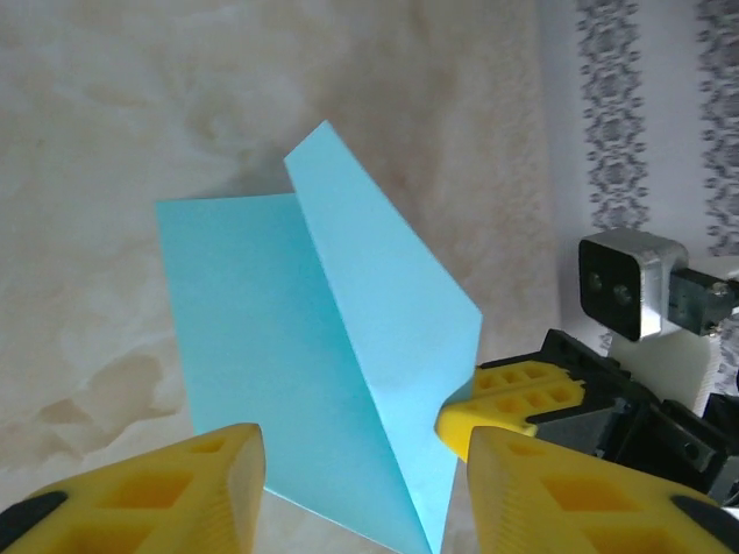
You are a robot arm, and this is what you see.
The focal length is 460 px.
The real-world distance between the paper at (277,347) and pixel (79,282) is approximately 8.1 centimeters.
In this image, the depth of the paper at (277,347) is roughly 19.9 centimeters.
Of pixel (582,167) and pixel (229,478), the one nearer the lens is pixel (229,478).
